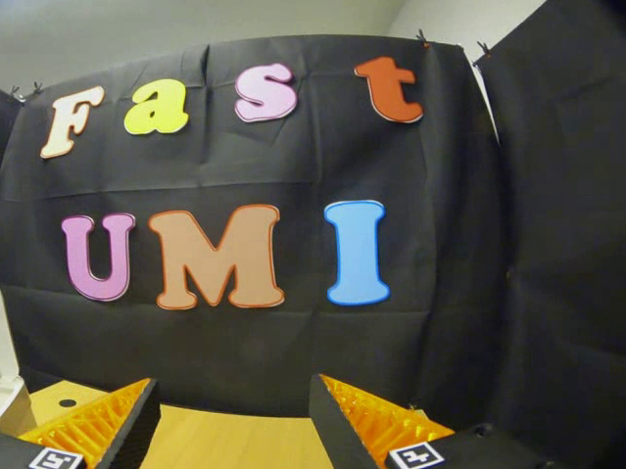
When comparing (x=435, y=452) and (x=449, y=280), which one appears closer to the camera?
(x=435, y=452)

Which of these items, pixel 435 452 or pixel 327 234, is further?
pixel 327 234

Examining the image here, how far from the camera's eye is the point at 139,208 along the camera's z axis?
0.83 meters

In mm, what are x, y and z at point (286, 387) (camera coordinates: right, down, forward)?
(-49, 457, 770)

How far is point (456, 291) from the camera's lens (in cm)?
80.7

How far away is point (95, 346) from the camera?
76.8 centimetres

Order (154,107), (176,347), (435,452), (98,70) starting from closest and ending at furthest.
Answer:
(435,452), (176,347), (154,107), (98,70)

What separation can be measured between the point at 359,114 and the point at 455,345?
775 millimetres

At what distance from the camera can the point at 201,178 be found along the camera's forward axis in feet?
2.78

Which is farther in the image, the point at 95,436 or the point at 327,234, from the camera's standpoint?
the point at 327,234

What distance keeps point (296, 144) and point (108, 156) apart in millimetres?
608

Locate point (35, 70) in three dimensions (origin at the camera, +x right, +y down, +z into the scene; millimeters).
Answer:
(-1418, -1154, 1067)

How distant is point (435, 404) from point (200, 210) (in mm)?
927

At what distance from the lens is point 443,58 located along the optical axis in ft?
3.12

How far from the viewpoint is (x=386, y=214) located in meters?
0.83

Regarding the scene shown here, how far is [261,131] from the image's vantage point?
873 mm

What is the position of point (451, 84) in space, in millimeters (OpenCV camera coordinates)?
(509, -575, 920)

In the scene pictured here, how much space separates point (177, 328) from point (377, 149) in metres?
0.79

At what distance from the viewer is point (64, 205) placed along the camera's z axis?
841 millimetres

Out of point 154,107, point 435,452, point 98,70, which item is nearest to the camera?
point 435,452

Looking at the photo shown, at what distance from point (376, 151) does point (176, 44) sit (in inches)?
38.95

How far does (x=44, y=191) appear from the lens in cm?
85.4

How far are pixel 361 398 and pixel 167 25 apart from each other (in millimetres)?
1641
